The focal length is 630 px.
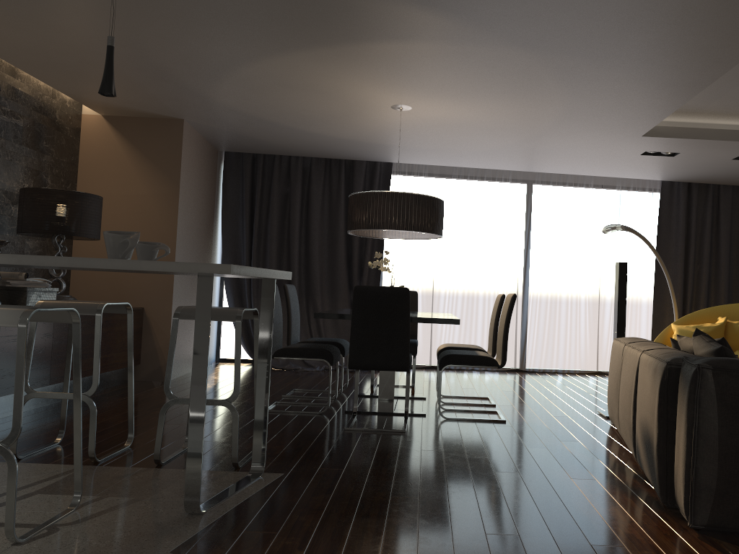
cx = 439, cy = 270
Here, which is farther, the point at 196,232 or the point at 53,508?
the point at 196,232

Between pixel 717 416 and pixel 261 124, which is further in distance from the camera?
pixel 261 124

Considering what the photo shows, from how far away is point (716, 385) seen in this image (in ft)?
8.41

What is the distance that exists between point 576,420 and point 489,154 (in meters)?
3.20

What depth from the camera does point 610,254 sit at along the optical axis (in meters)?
8.36

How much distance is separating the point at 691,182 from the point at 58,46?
6.83m

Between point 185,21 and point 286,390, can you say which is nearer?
point 185,21

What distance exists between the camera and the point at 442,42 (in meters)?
3.97

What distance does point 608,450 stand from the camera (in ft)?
13.1

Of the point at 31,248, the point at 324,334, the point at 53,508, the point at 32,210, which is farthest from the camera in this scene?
the point at 324,334

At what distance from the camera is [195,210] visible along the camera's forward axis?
660cm

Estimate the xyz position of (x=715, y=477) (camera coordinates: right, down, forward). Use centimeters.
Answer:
(110, 83, 253)

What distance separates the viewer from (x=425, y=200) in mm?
5034

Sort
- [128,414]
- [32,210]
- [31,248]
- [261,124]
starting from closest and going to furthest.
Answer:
[128,414] → [32,210] → [31,248] → [261,124]

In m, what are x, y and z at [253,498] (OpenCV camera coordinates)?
(-0.81, 0.99, 2.76)

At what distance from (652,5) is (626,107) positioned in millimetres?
1792

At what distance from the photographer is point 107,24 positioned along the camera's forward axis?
392 centimetres

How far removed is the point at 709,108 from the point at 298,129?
12.6 feet

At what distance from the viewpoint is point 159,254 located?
6.02 meters

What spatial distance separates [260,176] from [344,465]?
5086 millimetres

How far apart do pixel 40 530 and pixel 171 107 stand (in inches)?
169

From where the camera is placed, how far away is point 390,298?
4.21 metres

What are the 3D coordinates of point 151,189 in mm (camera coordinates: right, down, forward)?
(-2734, -774, 6041)
